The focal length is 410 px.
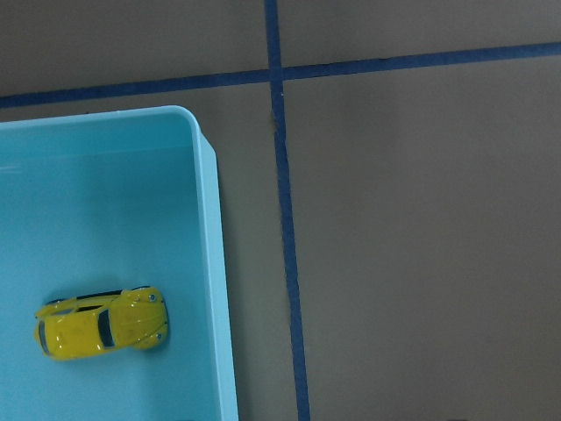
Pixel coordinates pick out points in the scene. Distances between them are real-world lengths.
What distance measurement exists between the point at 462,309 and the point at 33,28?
43.4 cm

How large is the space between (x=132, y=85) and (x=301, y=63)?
0.144 meters

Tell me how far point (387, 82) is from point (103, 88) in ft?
0.783

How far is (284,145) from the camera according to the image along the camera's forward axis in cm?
34.1

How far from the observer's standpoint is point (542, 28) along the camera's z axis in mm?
334

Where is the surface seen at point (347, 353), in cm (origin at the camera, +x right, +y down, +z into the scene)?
(5.6, 12.4, 34.7)

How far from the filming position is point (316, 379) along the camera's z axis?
348 mm

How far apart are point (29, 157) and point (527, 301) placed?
0.437 meters

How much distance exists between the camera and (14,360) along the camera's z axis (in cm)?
34.9

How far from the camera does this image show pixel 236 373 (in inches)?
13.75

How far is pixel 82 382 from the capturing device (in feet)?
1.146

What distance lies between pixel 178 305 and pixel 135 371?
69mm

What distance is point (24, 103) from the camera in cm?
34.4

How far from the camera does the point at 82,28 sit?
0.341m

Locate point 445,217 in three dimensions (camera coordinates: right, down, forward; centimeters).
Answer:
(13.8, 0.7, 34.1)

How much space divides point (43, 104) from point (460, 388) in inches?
16.93

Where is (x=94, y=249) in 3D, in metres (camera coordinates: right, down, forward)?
(-0.159, 0.034, 0.345)

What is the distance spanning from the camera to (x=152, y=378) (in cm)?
34.8
